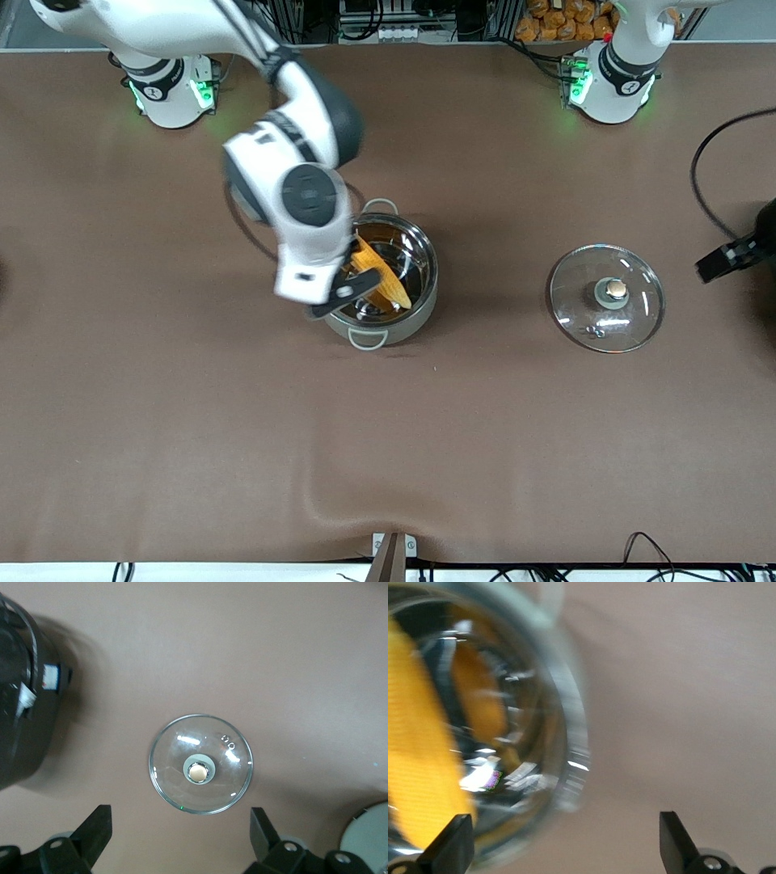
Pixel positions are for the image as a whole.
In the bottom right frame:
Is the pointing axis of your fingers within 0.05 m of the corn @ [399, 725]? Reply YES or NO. NO
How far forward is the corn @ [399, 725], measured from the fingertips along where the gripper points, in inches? 1.6
